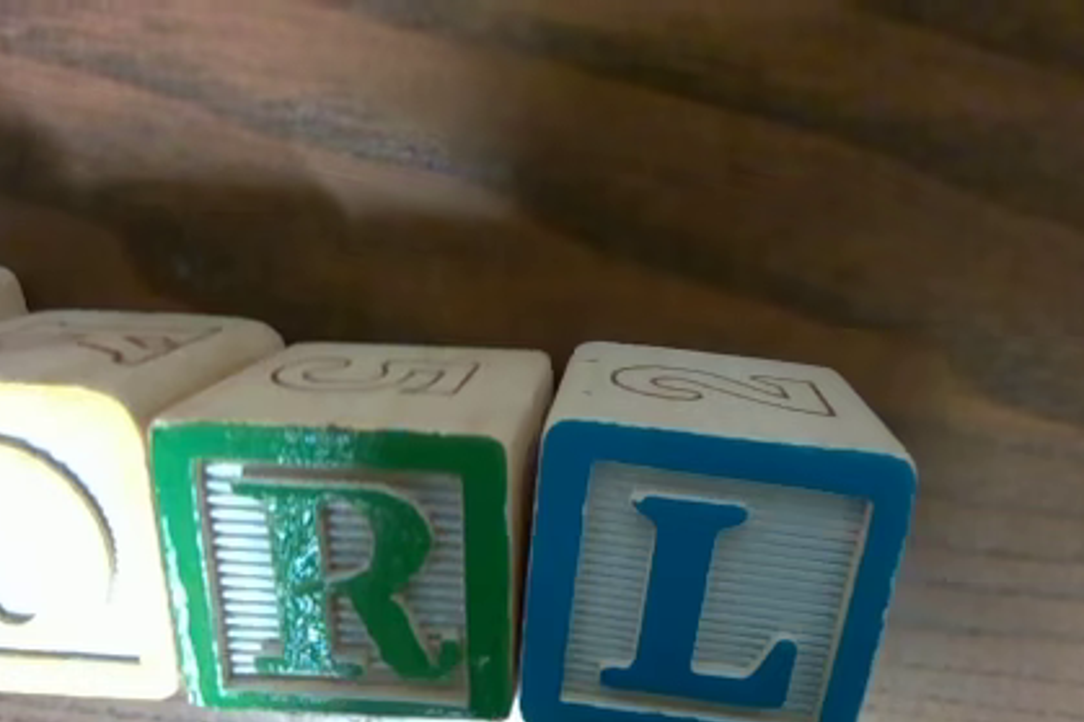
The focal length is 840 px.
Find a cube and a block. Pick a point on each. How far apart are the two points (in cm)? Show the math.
Cube: pixel (342, 464), depth ~ 6.7 cm
Block: pixel (728, 474), depth ~ 6.5 cm
Difference across the image ~ 3.0 cm
Depth difference = 6.7 - 6.5 = 0.2 cm
Distance = sqrt(difference across the image**2 + depth difference**2) = sqrt(3.0**2 + 0.2**2) = 3.0 cm
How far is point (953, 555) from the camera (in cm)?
10.0
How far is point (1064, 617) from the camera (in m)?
0.102
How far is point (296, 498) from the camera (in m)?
0.068
